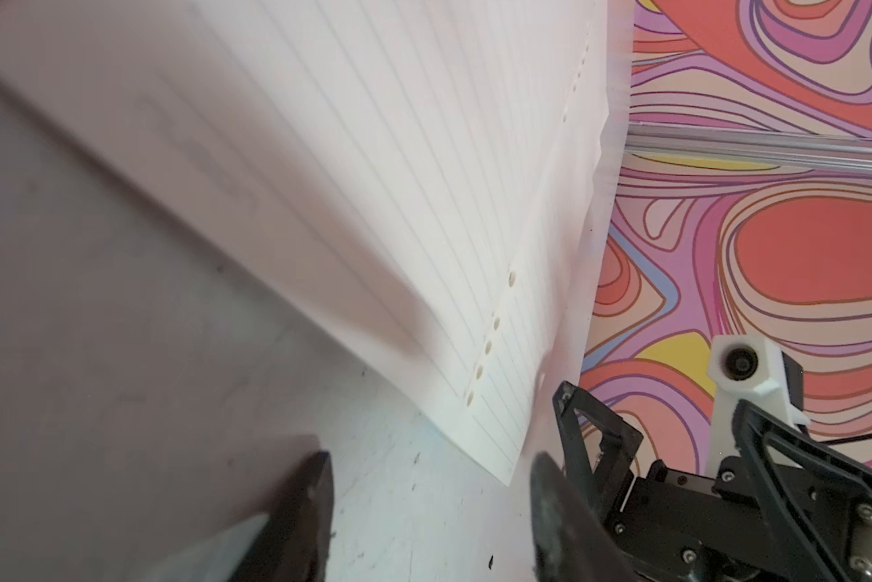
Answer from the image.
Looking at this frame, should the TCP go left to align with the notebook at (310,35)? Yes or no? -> Yes
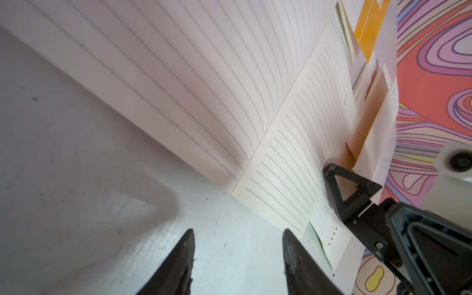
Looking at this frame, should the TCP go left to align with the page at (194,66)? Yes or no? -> Yes
